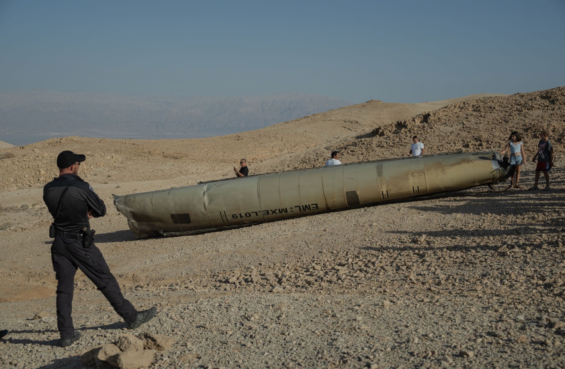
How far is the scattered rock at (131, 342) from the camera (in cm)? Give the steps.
Endpoints: (116, 344), (143, 342)
Physical size ≈ 27.9 cm
Size in pixels = √((143 − 116)² + (344 − 342)²) = 27 px
Focal length ≈ 440 px
Distance from the camera = focal length × physical size / size in pixels = 440 × 27.9 / 27 = 454.7 cm
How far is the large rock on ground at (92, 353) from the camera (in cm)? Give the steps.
Endpoints: (98, 345), (89, 365)
Physical size ≈ 23.6 cm
Size in pixels = √((98 − 89)² + (365 − 345)²) = 22 px
Distance from the camera = focal length × physical size / size in pixels = 440 × 23.6 / 22 = 472.0 cm
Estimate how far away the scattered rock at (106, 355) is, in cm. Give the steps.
Endpoints: (97, 352), (121, 352)
Physical size ≈ 24.0 cm
Size in pixels = 121 − 97 = 24 px
Distance from the camera = focal length × physical size / size in pixels = 440 × 24.0 / 24 = 440.0 cm
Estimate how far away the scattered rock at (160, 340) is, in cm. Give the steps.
Endpoints: (142, 336), (174, 342)
Physical size ≈ 33.7 cm
Size in pixels = √((174 − 142)² + (342 − 336)²) = 33 px
Distance from the camera = focal length × physical size / size in pixels = 440 × 33.7 / 33 = 449.3 cm
